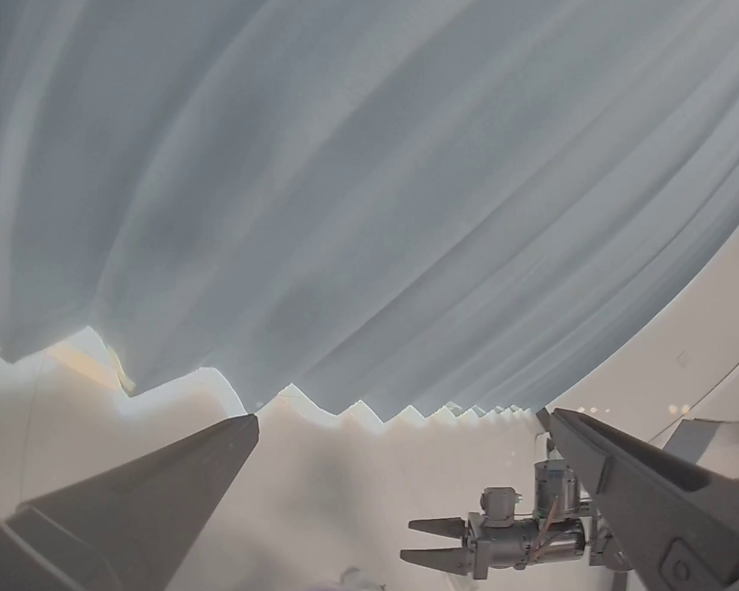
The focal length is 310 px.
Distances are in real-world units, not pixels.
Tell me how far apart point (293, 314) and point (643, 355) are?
2.060 meters

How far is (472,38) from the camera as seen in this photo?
0.246 meters

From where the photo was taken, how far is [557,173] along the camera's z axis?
0.427 m

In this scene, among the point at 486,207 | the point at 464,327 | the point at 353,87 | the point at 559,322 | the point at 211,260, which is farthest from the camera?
the point at 559,322

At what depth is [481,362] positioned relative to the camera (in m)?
0.845

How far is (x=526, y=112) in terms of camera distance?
31.2 centimetres

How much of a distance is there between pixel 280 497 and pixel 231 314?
353 mm

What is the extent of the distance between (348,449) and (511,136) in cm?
72.1

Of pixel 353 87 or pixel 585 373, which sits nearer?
pixel 353 87

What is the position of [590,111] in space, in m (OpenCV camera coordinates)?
(0.275, -0.228, 0.291)

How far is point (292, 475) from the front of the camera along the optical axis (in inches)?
22.48

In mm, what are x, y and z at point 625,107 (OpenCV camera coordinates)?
(405, -295, 342)

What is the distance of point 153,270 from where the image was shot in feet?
1.093

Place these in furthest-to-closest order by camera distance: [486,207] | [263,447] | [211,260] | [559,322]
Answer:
[559,322] > [263,447] > [486,207] > [211,260]

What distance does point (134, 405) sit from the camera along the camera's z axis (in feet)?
1.453

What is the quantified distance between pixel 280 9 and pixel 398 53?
0.418 feet

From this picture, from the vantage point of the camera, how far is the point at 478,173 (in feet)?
1.156

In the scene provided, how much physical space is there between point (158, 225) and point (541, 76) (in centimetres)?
49.4

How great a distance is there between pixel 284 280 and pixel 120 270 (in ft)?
0.762

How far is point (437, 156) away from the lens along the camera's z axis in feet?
1.181

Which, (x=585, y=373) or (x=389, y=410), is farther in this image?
(x=585, y=373)

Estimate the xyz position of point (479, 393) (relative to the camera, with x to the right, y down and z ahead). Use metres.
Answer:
(0.379, 0.349, 1.033)

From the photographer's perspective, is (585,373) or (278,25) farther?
(585,373)
